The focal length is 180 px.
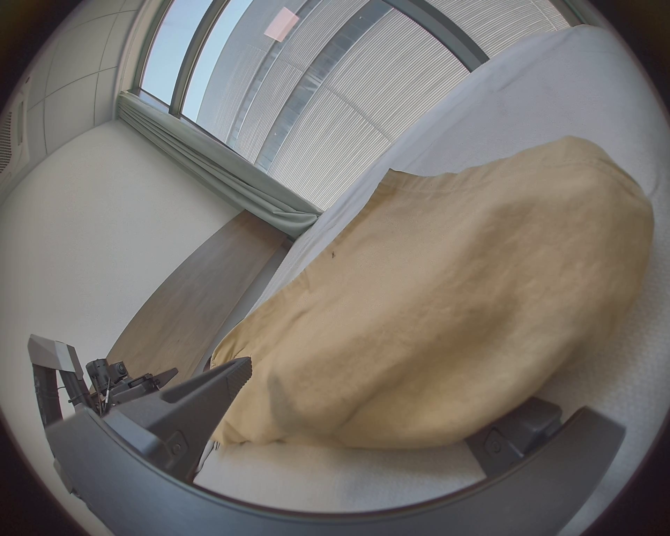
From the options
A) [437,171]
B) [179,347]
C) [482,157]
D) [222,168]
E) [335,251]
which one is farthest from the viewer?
[222,168]

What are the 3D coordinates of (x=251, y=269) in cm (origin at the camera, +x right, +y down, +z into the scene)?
(-51.4, 0.3, 106.5)

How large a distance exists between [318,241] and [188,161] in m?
1.354

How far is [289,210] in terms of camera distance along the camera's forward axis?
3.851ft

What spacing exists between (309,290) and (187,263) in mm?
996

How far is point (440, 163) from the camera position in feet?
0.581

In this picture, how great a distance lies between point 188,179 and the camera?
1.095 m

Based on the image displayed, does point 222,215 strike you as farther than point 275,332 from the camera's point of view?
Yes

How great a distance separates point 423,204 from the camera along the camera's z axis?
0.437ft

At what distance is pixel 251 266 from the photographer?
3.535 ft

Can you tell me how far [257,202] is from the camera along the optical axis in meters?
1.135

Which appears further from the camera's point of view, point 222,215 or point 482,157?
point 222,215

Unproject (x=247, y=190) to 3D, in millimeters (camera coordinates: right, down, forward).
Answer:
(-580, -529, 1090)

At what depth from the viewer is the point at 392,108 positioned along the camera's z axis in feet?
2.447

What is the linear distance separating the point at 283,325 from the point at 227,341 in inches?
7.84

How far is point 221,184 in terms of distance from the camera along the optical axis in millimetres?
1075

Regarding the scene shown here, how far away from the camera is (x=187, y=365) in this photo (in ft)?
2.028

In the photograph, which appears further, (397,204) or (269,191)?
(269,191)

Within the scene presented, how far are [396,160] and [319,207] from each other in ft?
2.946

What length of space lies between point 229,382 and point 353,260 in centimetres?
15.6

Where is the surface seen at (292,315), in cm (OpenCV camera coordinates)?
(-4.8, 5.4, 20.4)

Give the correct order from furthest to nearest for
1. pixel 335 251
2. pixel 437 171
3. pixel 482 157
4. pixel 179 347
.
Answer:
1. pixel 179 347
2. pixel 335 251
3. pixel 437 171
4. pixel 482 157

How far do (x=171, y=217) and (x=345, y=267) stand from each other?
132.3cm
